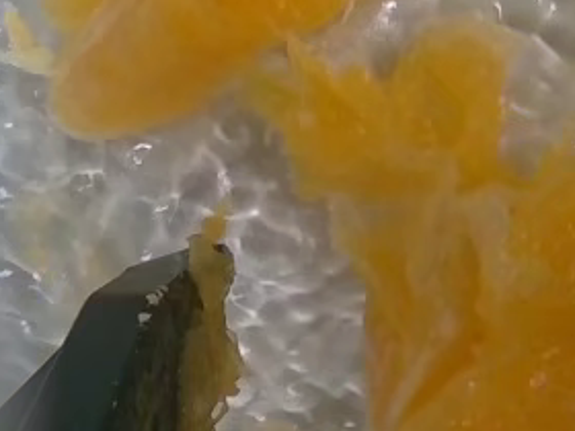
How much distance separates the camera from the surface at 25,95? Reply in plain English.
The surface at 25,95 lies at roughly 117 mm from the camera.
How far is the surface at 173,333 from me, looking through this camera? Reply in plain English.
Looking through the camera, the surface at 173,333 is about 92 mm away.
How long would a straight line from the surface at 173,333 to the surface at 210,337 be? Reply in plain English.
The actual distance between the surface at 173,333 and the surface at 210,337 is close to 15 mm.
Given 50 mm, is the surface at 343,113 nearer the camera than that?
Nope
